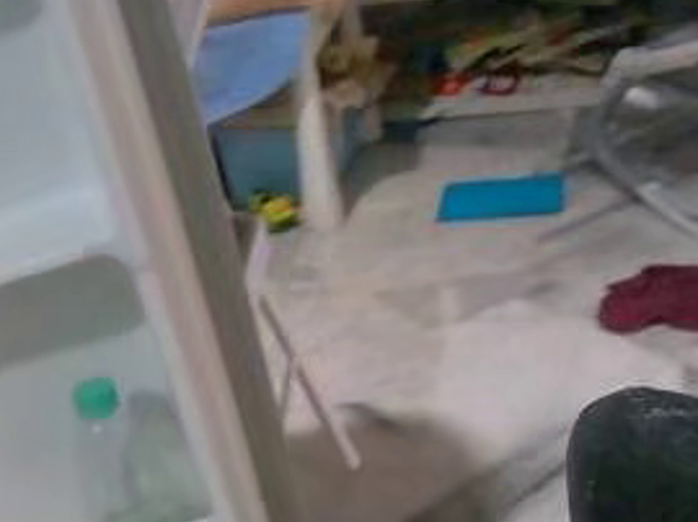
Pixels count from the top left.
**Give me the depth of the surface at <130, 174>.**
about 592 mm

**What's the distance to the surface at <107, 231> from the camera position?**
about 615 mm

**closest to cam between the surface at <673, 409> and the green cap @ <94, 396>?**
the surface at <673, 409>

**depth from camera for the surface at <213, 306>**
about 723 mm

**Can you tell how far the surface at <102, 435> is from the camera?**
about 715 mm

